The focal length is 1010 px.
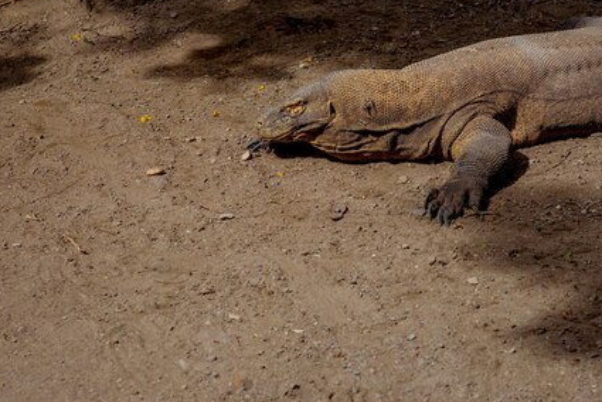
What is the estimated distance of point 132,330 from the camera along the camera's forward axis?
4.04 metres

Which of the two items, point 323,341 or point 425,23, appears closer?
point 323,341

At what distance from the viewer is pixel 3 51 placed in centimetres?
703

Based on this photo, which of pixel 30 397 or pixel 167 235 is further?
pixel 167 235

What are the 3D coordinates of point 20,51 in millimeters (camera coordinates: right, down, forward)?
(-1939, -1034, 6997)

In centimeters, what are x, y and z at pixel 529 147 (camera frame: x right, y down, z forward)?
(120, -28, 524)

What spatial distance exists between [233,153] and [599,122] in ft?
6.41

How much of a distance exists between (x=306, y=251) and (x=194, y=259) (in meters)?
0.50

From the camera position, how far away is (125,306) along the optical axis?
4200mm

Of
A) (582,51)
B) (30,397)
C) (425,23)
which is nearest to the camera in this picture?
(30,397)

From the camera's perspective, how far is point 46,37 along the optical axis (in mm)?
7129

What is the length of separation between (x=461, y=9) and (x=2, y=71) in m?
3.13

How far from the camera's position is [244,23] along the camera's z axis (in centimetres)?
698

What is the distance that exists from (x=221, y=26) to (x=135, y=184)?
2160mm

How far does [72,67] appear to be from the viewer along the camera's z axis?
21.9ft

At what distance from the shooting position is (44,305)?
14.0 feet

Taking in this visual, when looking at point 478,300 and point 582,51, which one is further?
point 582,51

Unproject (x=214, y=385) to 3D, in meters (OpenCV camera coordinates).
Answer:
(-0.32, 0.68, 3.70)

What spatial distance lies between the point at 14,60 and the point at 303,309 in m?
3.68

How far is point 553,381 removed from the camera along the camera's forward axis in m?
3.51

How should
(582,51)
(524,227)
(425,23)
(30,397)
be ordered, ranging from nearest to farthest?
(30,397) → (524,227) → (582,51) → (425,23)

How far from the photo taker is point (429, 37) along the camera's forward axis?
6.48 meters

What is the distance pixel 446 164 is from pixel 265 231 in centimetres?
110
